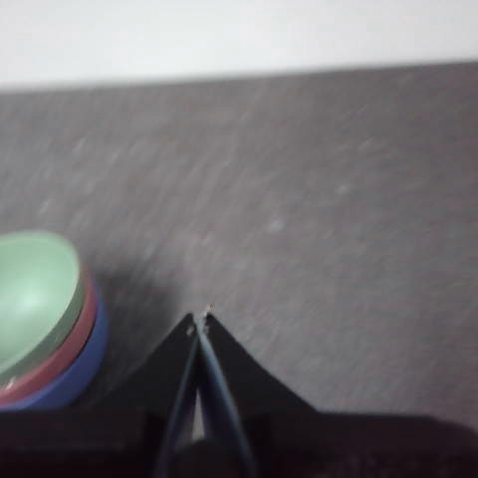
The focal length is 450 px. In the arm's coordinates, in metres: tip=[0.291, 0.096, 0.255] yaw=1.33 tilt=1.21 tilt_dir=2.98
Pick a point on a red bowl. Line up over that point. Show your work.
Red bowl: pixel (22, 387)
Spot straight below the gripper: below the picture
Offset right in the picture ≈ -0.153 m
Offset up in the picture ≈ 0.080 m
Picture right, in the arm's axes = (cos(yaw), sin(yaw)) = (cos(1.33), sin(1.33)) = (0.238, 0.971)
Picture up, in the arm's axes = (-sin(yaw), cos(yaw)) = (-0.971, 0.238)
Move = offset right * picture right + offset up * picture up = -0.153 * (0.238, 0.971) + 0.080 * (-0.971, 0.238) = (-0.114, -0.130) m
Goal = tip + move = (0.291, 0.096) + (-0.114, -0.130) = (0.177, -0.034) m
Length of the move = sqrt((-0.114)^2 + (-0.130)^2) = 0.173 m
Already lined up (within 0.02 m)? 0.173 >= 0.02, so no
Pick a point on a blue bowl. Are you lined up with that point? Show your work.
Blue bowl: pixel (59, 392)
Spot straight below the gripper: below the picture
Offset right in the picture ≈ -0.142 m
Offset up in the picture ≈ 0.091 m
Picture right, in the arm's axes = (cos(yaw), sin(yaw)) = (cos(1.33), sin(1.33)) = (0.238, 0.971)
Picture up, in the arm's axes = (-sin(yaw), cos(yaw)) = (-0.971, 0.238)
Move = offset right * picture right + offset up * picture up = -0.142 * (0.238, 0.971) + 0.091 * (-0.971, 0.238) = (-0.122, -0.116) m
Goal = tip + move = (0.291, 0.096) + (-0.122, -0.116) = (0.169, -0.020) m
Length of the move = sqrt((-0.122)^2 + (-0.116)^2) = 0.168 m
Lined up (within 0.02 m)? 0.168 >= 0.02, so no
